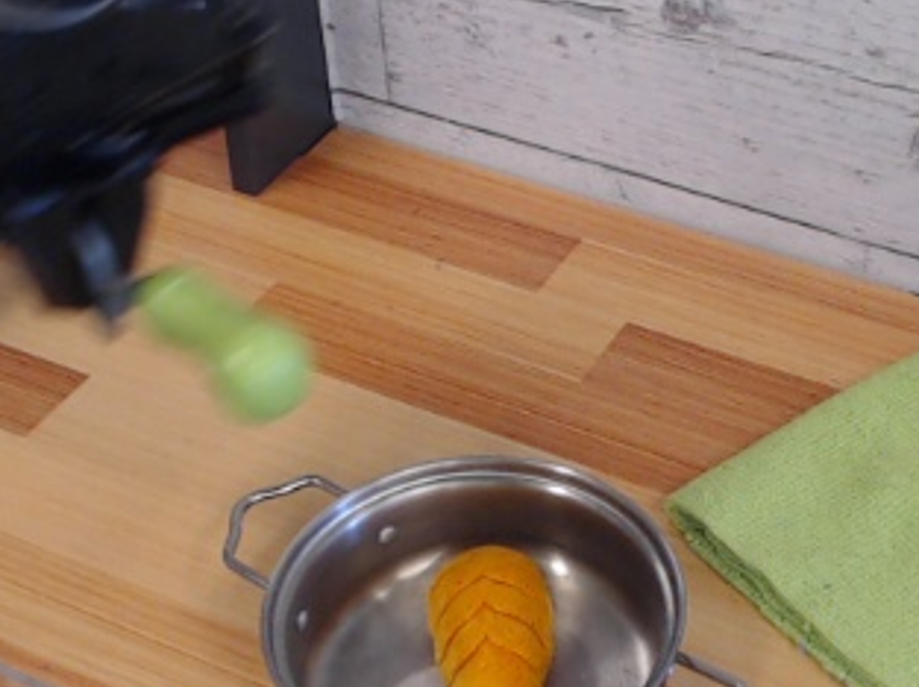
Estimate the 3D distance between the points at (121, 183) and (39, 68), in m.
0.045
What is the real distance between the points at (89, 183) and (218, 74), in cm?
3.9
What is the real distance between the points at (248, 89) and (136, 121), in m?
0.030
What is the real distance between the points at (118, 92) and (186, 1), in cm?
3.4
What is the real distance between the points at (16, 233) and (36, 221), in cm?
0.5
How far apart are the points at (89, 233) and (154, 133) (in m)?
0.043
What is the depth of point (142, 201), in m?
0.408
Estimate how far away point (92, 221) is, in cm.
42.2
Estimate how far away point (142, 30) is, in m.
0.392
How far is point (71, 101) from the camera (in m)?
0.370
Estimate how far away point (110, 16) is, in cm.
35.7
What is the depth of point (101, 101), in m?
0.376
